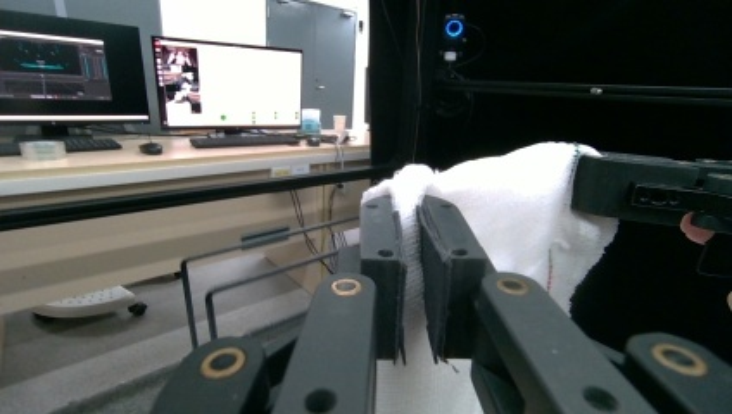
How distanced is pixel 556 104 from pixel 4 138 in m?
1.919

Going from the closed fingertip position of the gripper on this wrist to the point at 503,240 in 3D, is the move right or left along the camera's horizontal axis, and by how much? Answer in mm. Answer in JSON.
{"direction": "right", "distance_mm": 42}

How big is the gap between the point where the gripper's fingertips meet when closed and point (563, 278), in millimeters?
97

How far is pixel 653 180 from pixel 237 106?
1.727 meters

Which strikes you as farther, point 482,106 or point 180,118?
point 180,118

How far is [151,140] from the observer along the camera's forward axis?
4.950ft

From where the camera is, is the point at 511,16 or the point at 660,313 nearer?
the point at 660,313

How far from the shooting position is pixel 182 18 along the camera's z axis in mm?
3555

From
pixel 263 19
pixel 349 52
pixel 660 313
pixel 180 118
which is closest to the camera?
pixel 660 313

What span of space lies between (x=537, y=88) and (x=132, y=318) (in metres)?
1.814

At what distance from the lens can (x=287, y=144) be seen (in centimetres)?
165.9

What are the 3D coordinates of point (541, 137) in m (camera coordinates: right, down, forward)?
(0.568, -0.229, 1.215)

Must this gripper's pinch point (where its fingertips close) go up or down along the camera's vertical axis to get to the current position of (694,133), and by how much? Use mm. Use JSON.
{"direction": "up", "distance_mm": 185}

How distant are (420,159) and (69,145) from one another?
124.1 cm

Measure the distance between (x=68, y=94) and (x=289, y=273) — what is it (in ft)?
4.035

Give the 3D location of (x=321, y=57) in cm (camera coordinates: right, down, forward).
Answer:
(-57.0, -191.2, 477.6)

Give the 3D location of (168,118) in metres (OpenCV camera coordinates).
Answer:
(-0.819, -0.369, 1.539)

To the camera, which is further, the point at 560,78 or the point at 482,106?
the point at 482,106

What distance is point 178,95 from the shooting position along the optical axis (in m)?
1.533

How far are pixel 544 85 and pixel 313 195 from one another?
3.274 ft

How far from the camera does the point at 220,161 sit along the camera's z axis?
4.387ft

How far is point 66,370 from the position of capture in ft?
4.329

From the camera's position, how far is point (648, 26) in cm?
92.0

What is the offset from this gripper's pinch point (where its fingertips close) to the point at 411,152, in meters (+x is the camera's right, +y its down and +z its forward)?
(0.166, -0.220, 1.344)

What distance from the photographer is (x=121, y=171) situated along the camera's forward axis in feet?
3.732

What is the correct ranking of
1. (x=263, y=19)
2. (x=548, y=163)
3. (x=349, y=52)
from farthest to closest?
(x=349, y=52) > (x=263, y=19) > (x=548, y=163)

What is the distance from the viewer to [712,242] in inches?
6.48
